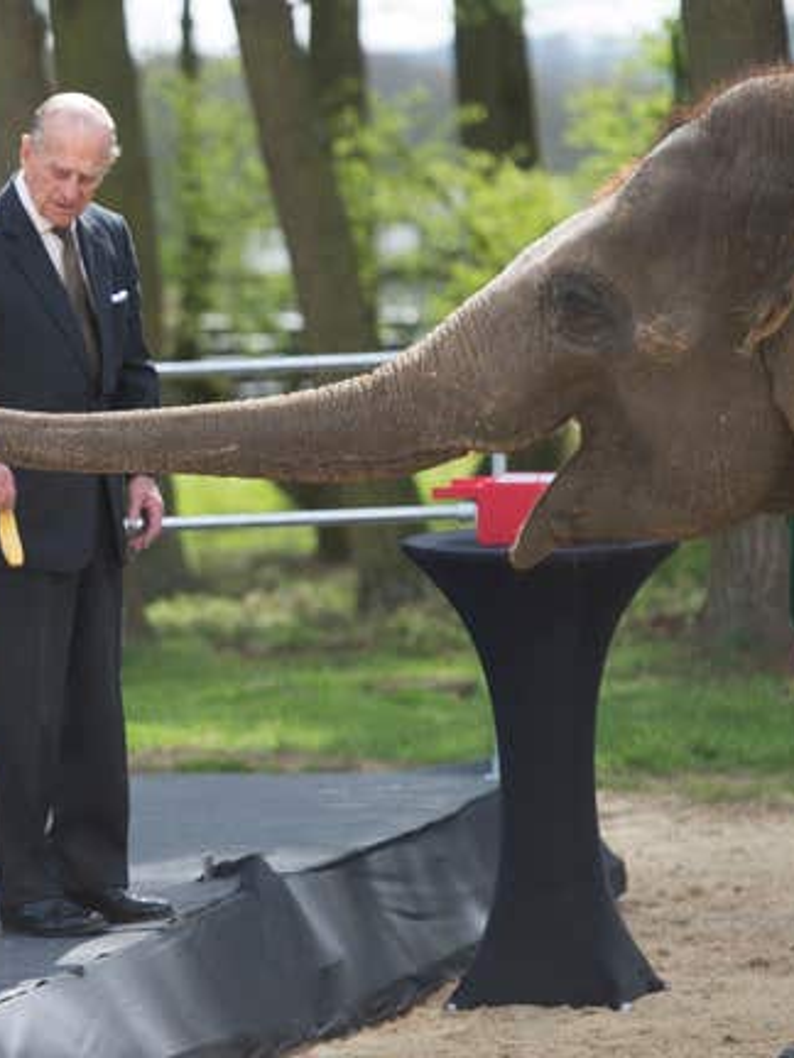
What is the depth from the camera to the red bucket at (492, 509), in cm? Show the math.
Edge pixels: (432, 494), (552, 481)
True size parallel to the image plane ~ 31.7 cm
Apparent size = sqrt((552 - 432)**2 + (494 - 481)**2) = 121 px
Focal length ~ 6070 px
Depth = focal length * true size / apparent size = 6070 * 31.7 / 121 = 1590.2 cm
